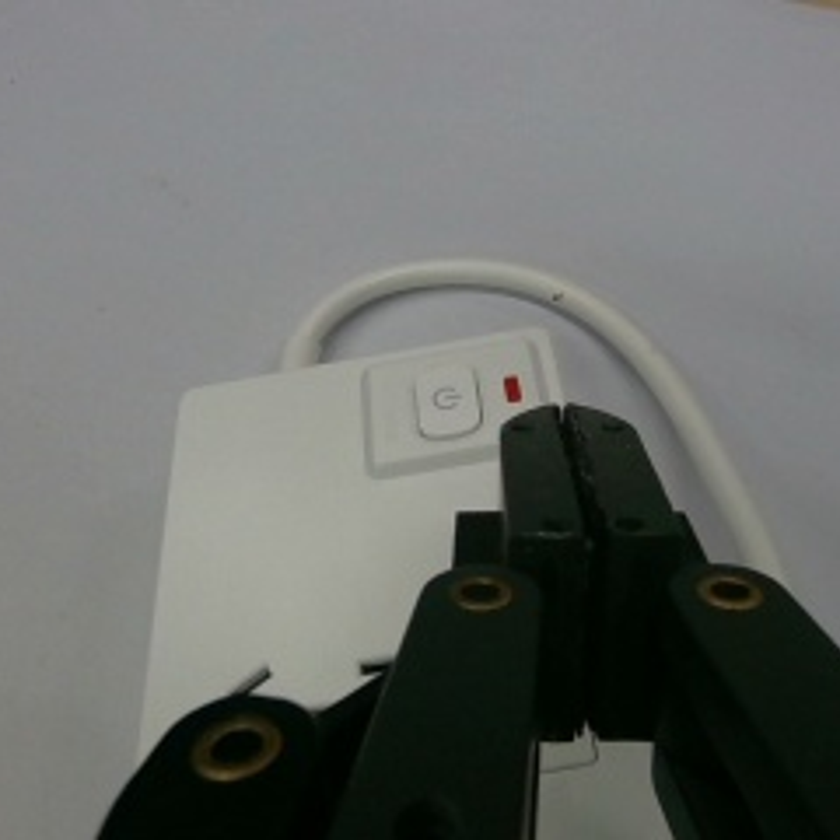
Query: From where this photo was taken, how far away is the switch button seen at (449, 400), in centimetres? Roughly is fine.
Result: 16 centimetres
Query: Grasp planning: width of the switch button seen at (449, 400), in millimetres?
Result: 12 millimetres
